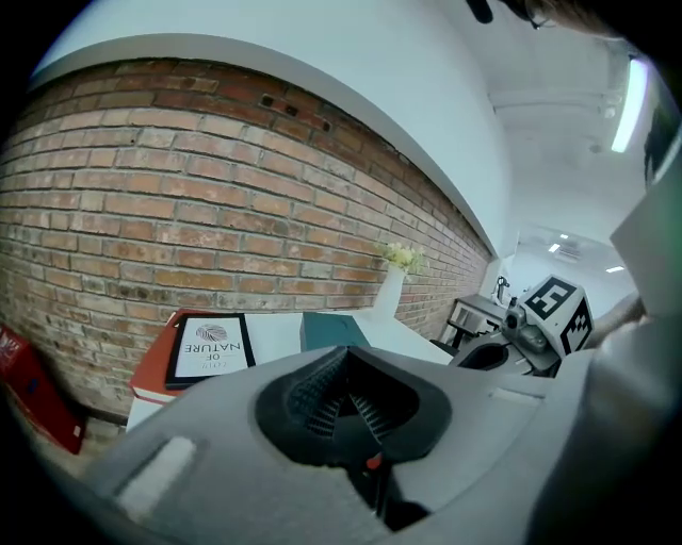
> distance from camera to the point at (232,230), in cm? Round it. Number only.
37
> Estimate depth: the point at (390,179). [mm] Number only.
596
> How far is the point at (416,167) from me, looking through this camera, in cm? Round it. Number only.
65
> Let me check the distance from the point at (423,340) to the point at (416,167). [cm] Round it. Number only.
76
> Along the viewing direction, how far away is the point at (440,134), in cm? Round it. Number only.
49
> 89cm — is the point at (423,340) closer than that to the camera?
yes
